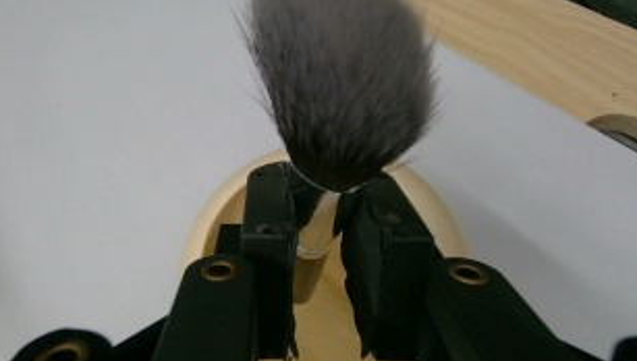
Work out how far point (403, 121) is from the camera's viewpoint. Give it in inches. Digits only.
2.8

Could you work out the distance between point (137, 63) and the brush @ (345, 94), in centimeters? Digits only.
31.4

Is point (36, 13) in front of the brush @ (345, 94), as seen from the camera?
no

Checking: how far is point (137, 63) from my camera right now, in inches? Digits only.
13.2

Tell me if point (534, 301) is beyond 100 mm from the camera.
yes

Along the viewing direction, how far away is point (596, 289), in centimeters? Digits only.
23.0

